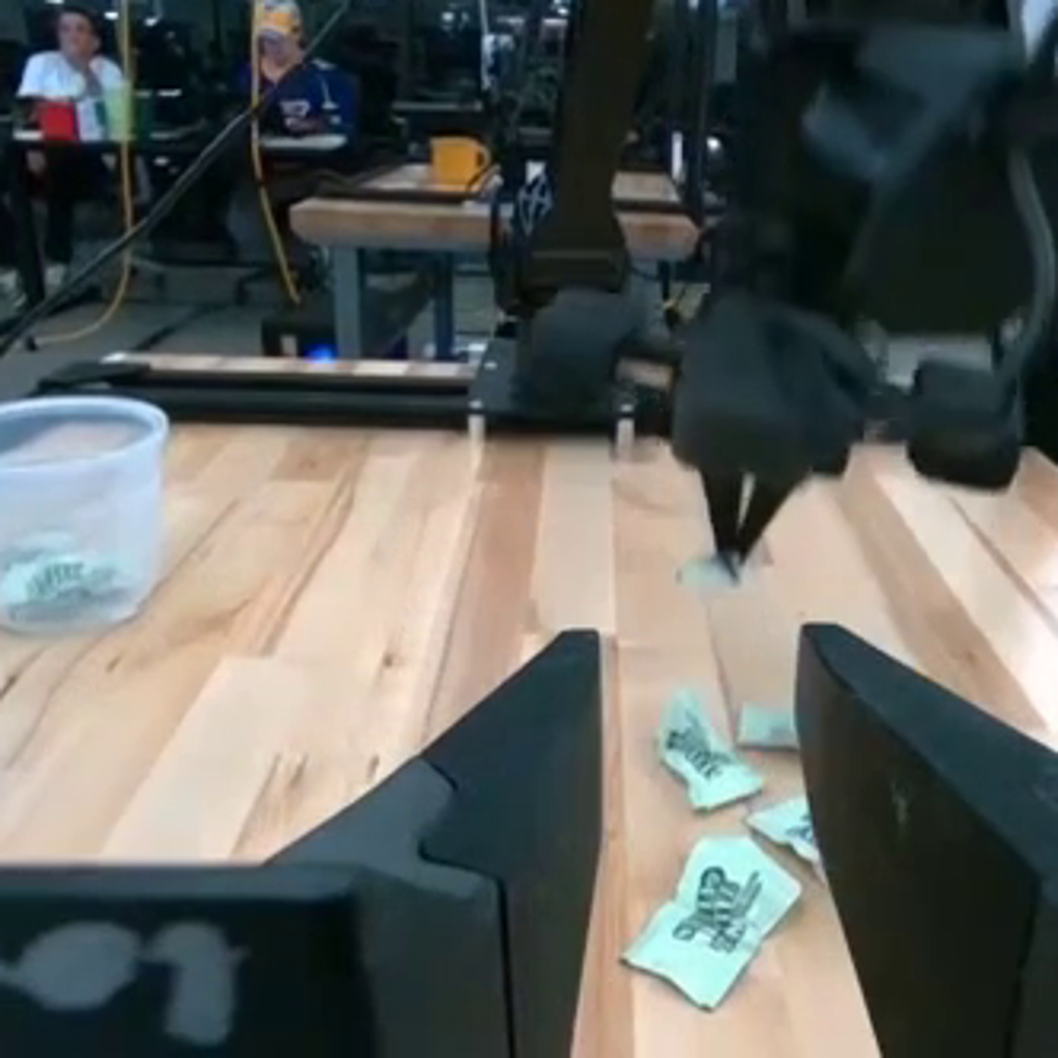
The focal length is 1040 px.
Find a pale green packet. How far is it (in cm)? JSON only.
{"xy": [740, 893], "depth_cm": 32.7}
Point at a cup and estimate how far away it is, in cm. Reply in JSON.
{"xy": [457, 151], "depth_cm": 223.5}
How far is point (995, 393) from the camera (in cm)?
38.3
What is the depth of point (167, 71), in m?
3.85
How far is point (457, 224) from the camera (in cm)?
196.3
